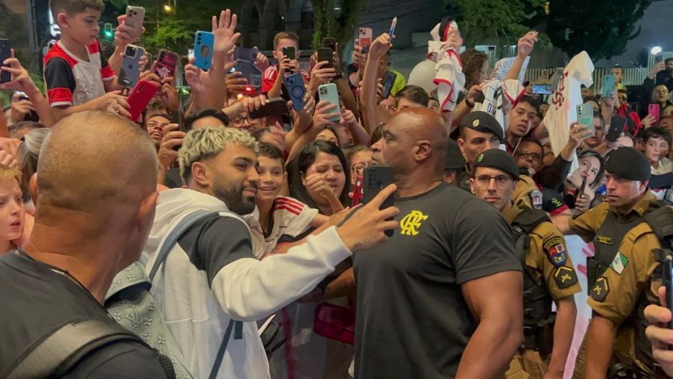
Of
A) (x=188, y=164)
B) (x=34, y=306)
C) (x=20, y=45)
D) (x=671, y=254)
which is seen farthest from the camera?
(x=20, y=45)

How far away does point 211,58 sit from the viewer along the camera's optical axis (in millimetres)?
5047

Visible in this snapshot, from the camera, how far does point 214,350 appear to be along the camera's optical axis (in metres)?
2.52

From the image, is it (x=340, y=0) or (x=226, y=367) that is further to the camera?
(x=340, y=0)

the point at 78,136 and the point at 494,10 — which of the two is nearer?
the point at 78,136

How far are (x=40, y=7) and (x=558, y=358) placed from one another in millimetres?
21074

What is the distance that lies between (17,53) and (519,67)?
13.8 m

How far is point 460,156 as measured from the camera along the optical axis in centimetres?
433

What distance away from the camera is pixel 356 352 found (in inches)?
125

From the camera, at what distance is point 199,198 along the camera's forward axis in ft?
8.80

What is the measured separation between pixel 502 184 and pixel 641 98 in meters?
12.8

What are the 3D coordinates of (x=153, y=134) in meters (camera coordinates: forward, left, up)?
(5.03, 1.35, 0.41)

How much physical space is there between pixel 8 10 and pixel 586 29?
77.5 feet

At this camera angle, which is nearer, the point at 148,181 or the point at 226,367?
the point at 148,181

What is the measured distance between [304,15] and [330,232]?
3103 centimetres

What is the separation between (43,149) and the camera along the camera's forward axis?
164 centimetres

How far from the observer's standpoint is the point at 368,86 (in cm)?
579

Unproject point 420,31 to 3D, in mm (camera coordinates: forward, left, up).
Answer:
(33842, -4189, 7914)

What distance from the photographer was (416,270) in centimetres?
288

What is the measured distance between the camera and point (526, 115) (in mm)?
6251

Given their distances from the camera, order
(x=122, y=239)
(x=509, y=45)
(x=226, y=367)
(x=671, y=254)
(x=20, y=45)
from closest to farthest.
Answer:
(x=122, y=239)
(x=671, y=254)
(x=226, y=367)
(x=20, y=45)
(x=509, y=45)

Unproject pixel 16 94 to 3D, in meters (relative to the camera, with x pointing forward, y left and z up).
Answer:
(5.15, 2.42, 0.72)

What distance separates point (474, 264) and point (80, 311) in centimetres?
175
